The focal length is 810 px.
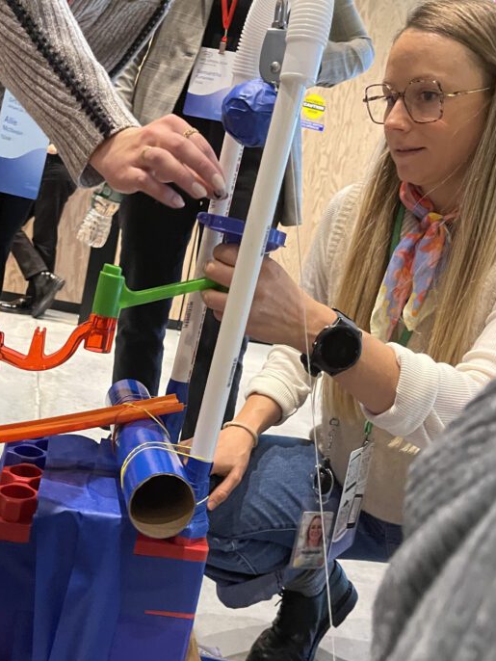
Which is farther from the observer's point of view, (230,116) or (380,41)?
(380,41)

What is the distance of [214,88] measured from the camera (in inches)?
65.9

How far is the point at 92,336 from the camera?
31.7 inches

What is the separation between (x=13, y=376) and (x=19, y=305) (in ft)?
4.11

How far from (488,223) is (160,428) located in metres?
0.68

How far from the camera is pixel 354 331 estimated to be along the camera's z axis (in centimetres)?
105

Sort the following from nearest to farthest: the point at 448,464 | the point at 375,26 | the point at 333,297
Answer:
the point at 448,464, the point at 333,297, the point at 375,26

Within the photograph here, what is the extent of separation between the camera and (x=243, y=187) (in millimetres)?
1125

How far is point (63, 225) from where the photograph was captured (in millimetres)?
4196

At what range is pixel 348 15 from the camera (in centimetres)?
184

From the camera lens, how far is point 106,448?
882 mm

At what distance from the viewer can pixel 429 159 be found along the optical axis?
4.25ft

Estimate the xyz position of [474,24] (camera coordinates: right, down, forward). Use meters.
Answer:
(0.35, -0.47, 1.27)

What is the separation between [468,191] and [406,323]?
23 centimetres

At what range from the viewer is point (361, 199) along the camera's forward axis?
1468mm

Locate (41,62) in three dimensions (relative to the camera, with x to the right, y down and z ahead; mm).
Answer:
(-222, -289, 855)

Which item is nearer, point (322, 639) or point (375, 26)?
point (322, 639)

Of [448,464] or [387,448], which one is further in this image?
[387,448]

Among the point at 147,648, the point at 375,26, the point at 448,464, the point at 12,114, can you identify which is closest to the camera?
the point at 448,464

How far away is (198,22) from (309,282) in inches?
23.6

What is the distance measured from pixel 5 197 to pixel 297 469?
674 mm

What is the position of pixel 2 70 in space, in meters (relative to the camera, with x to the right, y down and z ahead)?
(-0.28, -0.29, 0.90)

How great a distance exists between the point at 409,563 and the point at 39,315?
375 centimetres
